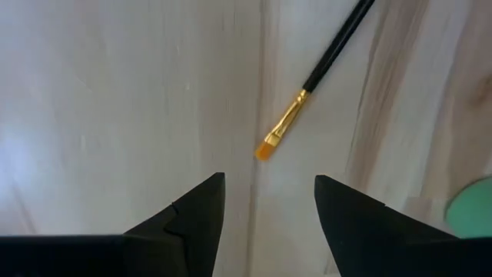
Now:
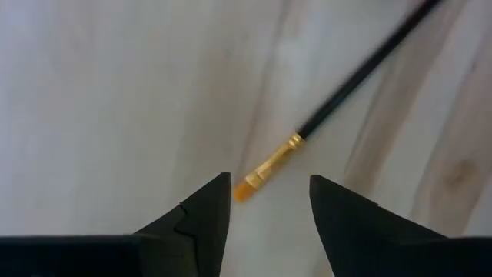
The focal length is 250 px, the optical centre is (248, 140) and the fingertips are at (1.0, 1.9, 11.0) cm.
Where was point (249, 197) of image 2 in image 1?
[272, 153]
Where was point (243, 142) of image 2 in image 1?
[255, 108]
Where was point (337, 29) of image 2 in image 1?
out of view
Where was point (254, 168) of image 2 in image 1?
[270, 129]
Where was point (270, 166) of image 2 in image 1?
[284, 124]
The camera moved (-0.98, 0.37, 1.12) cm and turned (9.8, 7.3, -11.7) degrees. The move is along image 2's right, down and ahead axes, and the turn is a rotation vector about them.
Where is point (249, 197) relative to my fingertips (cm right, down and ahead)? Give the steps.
Match in image 1: (272, 153)
Lens distortion: small
Corrected for the turn = (272, 153) rotated by (-9.8, -7.3, 11.7) degrees = (233, 198)
Shift in x = 233 − 249 = -16 px
Pixels from centre = 233 − 248 = -15 px
Depth = (focal length × move right − pixels from centre × move ahead) ÷ shift = (250 × (-0.98) − (-15) × 1.12) ÷ (-16) = (-245 − (-16.8)) ÷ (-16) = -228.2 ÷ (-16) = 14.3 cm
Right of the camera = (x − centre x) × depth ÷ focal length = (249 − 248) × 14.3 ÷ 250 = 0.1 cm
Down from the camera = (y − centre y) × depth ÷ focal length = (197 − 140) × 14.3 ÷ 250 = 3.3 cm
Offset = (right, down, depth) − fingertips = (0.1, 3.3, 14.3) − (1.0, 1.9, 11.0) = (-0.9, 1.4, 3.3) cm
Between the fingers? no
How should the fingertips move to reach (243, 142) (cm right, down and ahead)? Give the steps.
Match in image 1: (255, 108)
Lens distortion: small
Corrected for the turn = (255, 108) rotated by (-9.8, -7.3, 11.7) degrees = (225, 149)
Shift in x = 225 − 243 = -18 px
Pixels from centre = 225 − 248 = -23 px
Depth = (focal length × move right − pixels from centre × move ahead) ÷ shift = (250 × (-0.98) − (-23) × 1.12) ÷ (-18) = (-245 − (-25.76)) ÷ (-18) = -219.24 ÷ (-18) = 12.2 cm
Right of the camera = (x − centre x) × depth ÷ focal length = (243 − 248) × 12.2 ÷ 250 = -0.2 cm
Down from the camera = (y − centre y) × depth ÷ focal length = (142 − 140) × 12.2 ÷ 250 = 0.1 cm
Offset = (right, down, depth) − fingertips = (-0.2, 0.1, 12.2) − (1.0, 1.9, 11.0) = (-1.2, -1.8, 1.2) cm
Between the fingers? no
